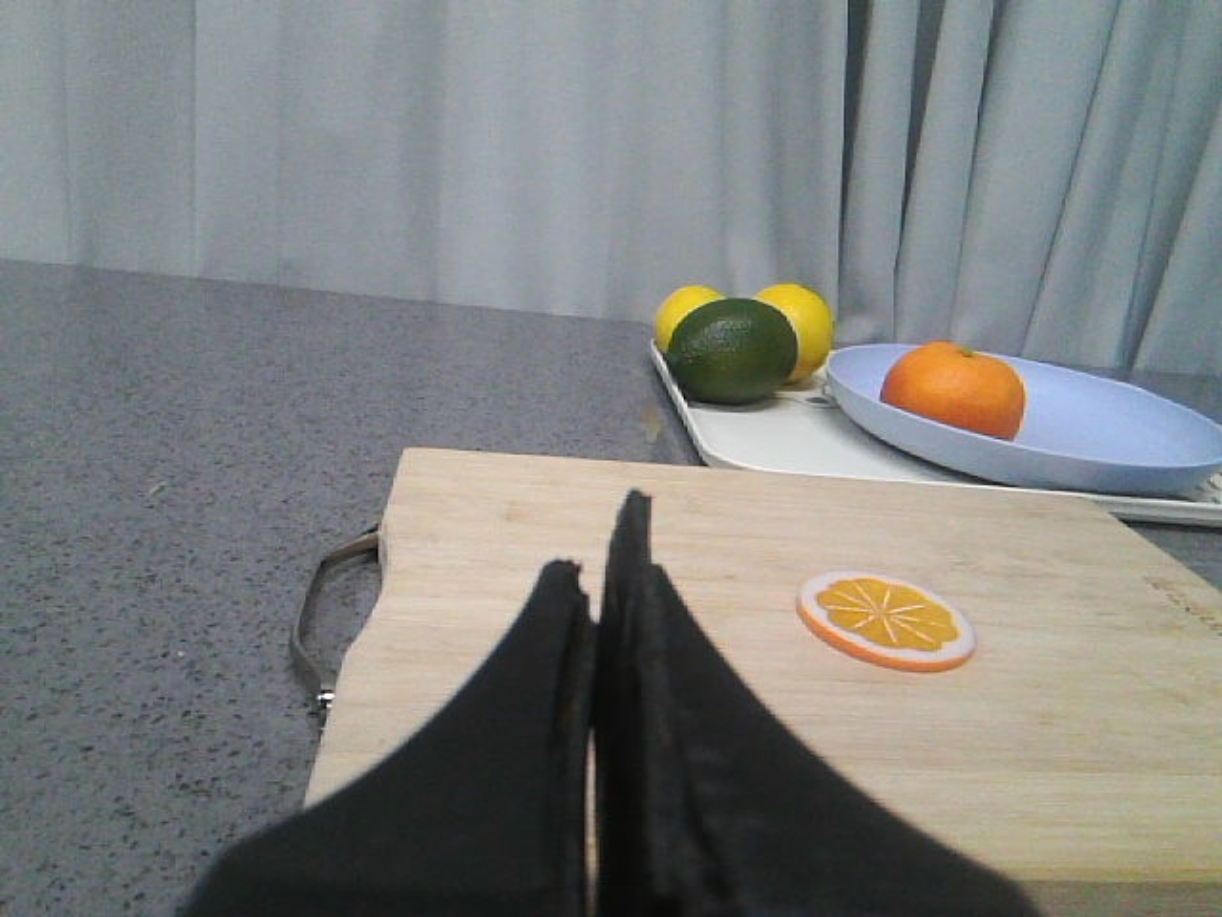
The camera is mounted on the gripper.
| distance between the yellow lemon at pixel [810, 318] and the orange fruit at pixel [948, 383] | 0.142 m |
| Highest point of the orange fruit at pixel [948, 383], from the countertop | 0.062 m |
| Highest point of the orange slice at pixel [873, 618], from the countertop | 0.018 m |
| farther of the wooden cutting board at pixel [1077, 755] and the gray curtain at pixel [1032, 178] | The gray curtain |
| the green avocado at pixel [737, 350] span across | 0.079 m |
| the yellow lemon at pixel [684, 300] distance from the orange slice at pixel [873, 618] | 0.360 m |
